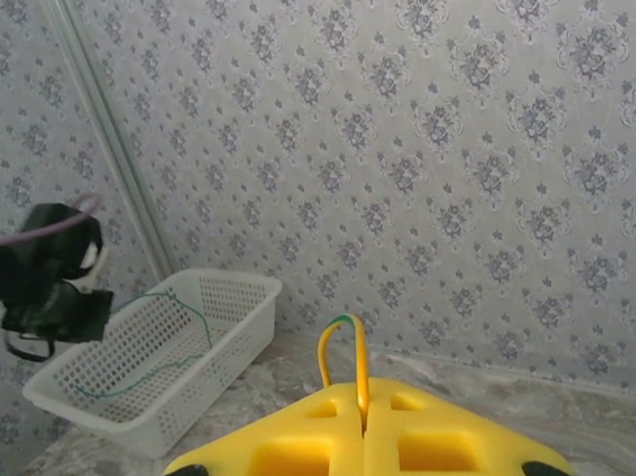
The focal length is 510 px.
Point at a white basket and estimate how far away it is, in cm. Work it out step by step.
Position in the image: (156, 367)
Endpoints: (85, 429), (241, 273)
Apparent size = √((241 - 85)² + (429 - 273)²) = 221 px
Physical size ≈ 34.9 cm
Depth = focal length × physical size / apparent size = 510 × 34.9 / 221 = 80.5 cm
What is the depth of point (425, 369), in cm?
75.6
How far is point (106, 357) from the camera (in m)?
0.842
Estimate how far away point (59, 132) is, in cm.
83.5
